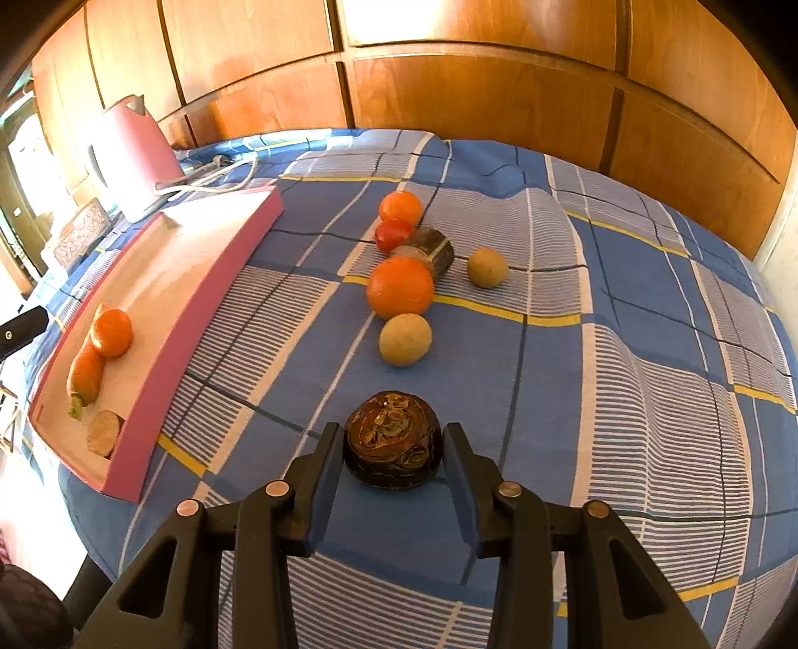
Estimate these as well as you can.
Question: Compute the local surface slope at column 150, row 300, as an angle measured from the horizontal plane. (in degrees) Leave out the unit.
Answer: 1

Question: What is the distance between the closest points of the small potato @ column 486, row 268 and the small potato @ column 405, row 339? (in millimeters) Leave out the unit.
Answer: 57

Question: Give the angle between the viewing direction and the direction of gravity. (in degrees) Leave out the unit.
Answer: 41

